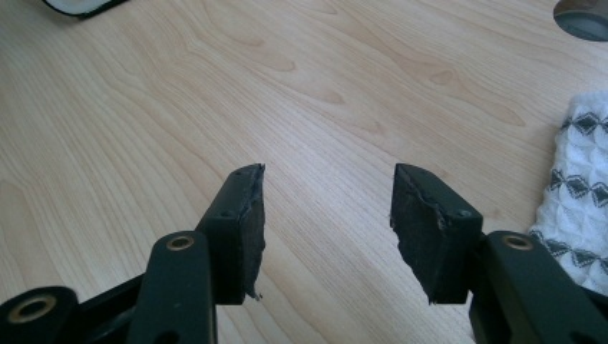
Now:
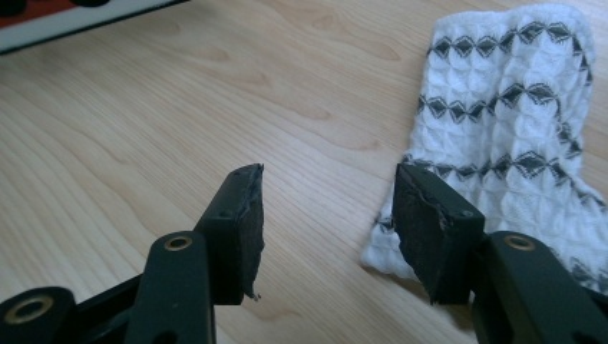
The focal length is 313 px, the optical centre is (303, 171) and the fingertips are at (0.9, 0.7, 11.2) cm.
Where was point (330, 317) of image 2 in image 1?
out of view
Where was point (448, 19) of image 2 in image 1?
[595, 94]
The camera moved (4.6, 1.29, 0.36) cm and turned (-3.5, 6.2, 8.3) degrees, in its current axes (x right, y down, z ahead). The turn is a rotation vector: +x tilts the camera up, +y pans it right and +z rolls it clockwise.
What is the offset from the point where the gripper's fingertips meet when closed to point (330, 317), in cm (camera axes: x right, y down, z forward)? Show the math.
Same point in image 1: out of view, so can't triangulate
Estimated depth: about 14.5 cm
Right of the camera = (x - centre x) * depth / focal length = (330 - 303) * 14.5 / 313 = 1.3 cm
Down from the camera = (y - centre y) * depth / focal length = (317 - 171) * 14.5 / 313 = 6.8 cm
Offset = (right, down, depth) - fingertips = (1.3, 6.8, 14.5) - (0.9, 0.7, 11.2) = (0.4, 6.1, 3.3) cm
If I closed now, would that point be between the fingertips? no
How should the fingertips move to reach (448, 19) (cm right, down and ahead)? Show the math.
Same point in image 1: (595, 94)
Lens distortion: small
Corrected for the turn = (595, 94) rotated by (3.5, -6.2, -8.3) degrees = (528, 44)
Parallax in x = 528 - 448 = 80 px
Pixels from centre = 528 - 303 = 225 px
Depth = (focal length * move right - pixels from centre * move ahead) / parallax = (313 * 4.6 - 225 * 0.36) / 80 = (1439.8 - 81) / 80 = 1358.8 / 80 = 17.0 cm
Right of the camera: about 8.0 cm
Down from the camera: about -8.4 cm
Offset = (right, down, depth) - fingertips = (8.0, -8.4, 17.0) - (0.9, 0.7, 11.2) = (7.1, -9.1, 5.8) cm
If I closed now, would that point be between the fingertips? no
